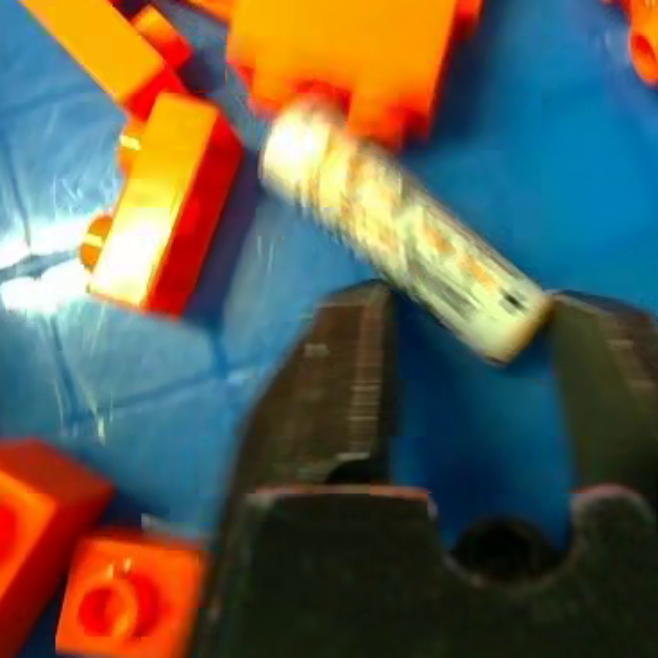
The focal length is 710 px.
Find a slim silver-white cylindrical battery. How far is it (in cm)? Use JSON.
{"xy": [338, 176], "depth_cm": 9.9}
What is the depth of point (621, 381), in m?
0.09
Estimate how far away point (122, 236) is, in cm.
9.4
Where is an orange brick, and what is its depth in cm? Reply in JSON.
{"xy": [134, 583], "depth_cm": 8.9}
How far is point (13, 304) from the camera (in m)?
0.11
